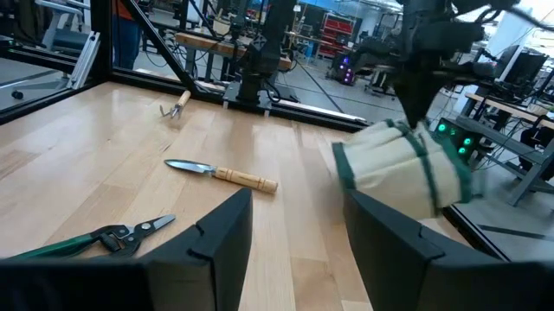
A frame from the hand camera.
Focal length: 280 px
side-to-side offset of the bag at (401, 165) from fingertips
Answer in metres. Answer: 0.142 metres to the right, more or less.
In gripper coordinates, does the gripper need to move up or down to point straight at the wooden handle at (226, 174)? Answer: Move the gripper down.
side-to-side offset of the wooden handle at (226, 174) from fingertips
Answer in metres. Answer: 0.082 metres to the left, more or less.
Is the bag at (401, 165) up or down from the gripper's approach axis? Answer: The gripper should go down.
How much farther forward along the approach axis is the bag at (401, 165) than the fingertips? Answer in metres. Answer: 0.219 metres more.
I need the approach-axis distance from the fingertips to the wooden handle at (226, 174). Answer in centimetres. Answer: 27.7 centimetres in the pointing direction.
